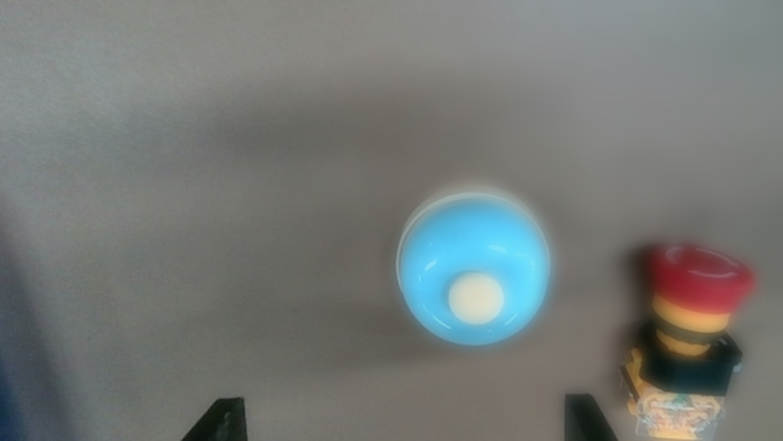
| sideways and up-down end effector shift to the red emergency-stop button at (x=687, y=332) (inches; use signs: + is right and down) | (4, 0) |
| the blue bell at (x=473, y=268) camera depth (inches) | 8 |
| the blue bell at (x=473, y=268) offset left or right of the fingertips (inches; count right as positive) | 1 |
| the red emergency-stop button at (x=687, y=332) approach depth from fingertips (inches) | 2 |
